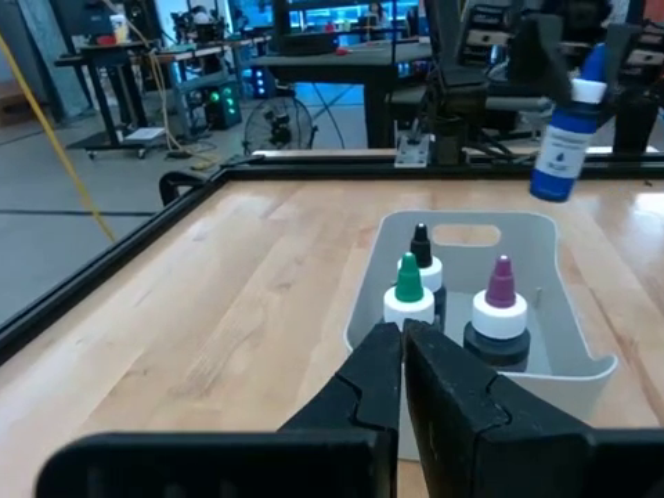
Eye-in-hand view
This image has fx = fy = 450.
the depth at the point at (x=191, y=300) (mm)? about 445 millimetres
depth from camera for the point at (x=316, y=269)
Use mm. about 480 millimetres
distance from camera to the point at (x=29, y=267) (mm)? about 2280 millimetres
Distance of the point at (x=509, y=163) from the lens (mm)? about 680 millimetres
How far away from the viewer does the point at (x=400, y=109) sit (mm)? about 1037 millimetres
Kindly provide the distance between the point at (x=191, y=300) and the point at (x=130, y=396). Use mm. about 124 millimetres
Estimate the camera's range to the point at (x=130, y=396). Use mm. about 336 millimetres
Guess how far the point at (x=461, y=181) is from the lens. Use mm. about 677 millimetres
